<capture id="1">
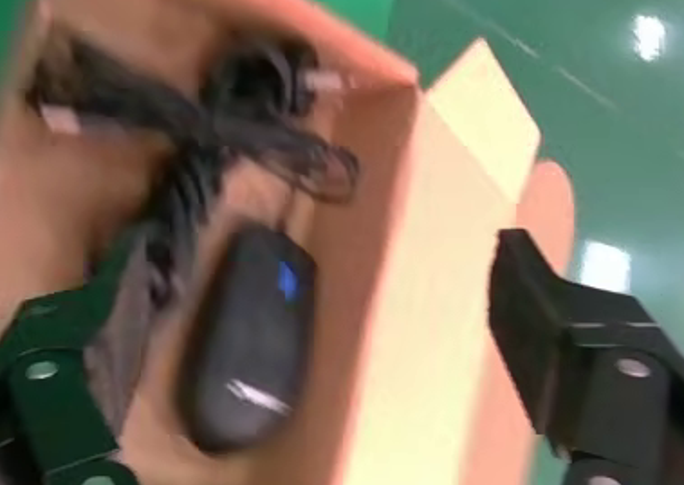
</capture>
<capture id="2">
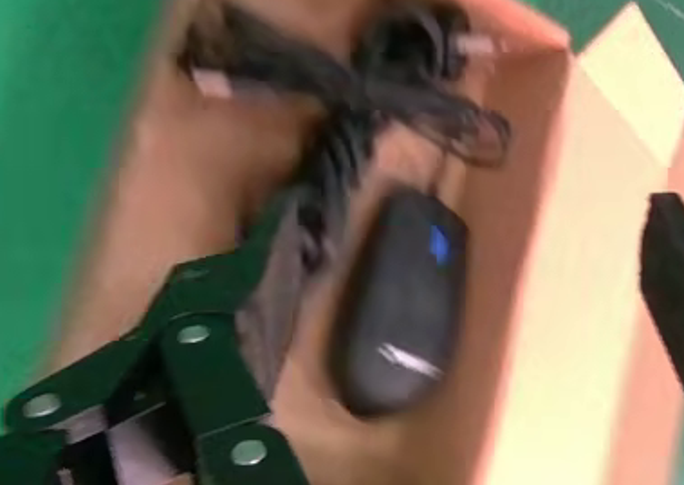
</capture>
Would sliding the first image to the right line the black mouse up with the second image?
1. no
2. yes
2.
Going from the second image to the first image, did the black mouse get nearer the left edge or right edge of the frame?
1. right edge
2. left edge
2.
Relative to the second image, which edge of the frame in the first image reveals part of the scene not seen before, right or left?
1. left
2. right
2.
